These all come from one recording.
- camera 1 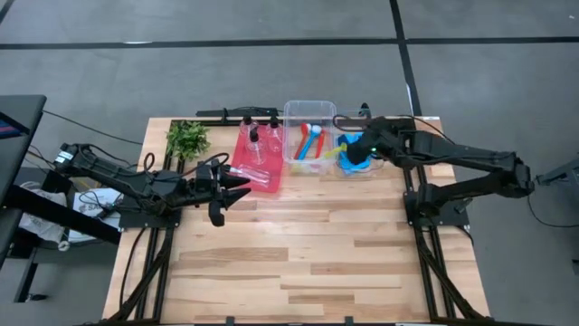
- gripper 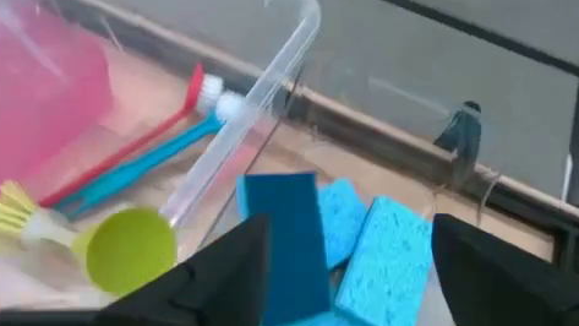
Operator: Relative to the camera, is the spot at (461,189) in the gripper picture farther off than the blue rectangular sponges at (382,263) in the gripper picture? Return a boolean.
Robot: True
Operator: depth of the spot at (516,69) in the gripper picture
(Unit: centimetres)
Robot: Estimated at 162.0 centimetres.
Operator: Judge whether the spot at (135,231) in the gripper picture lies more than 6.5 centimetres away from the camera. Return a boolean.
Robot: True
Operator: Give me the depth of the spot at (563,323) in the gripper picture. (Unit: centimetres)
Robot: 5.6 centimetres from the camera.
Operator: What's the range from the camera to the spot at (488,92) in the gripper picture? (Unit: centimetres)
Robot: The depth is 154.8 centimetres.
